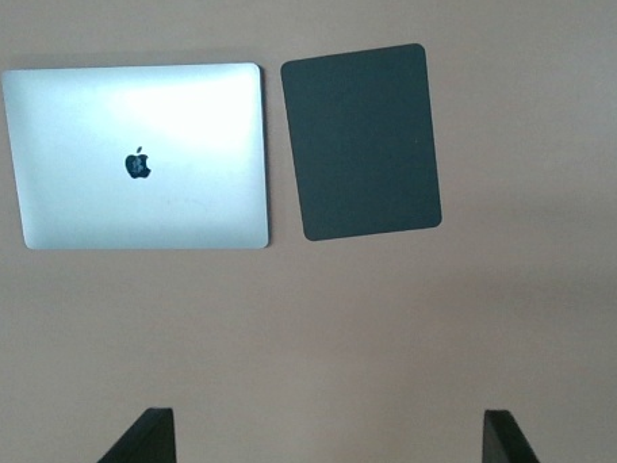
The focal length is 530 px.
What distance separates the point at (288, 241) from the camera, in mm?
636 mm

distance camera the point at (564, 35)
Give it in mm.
551 mm

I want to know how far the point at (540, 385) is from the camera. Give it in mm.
622 mm

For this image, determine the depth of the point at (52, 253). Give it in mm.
682 mm

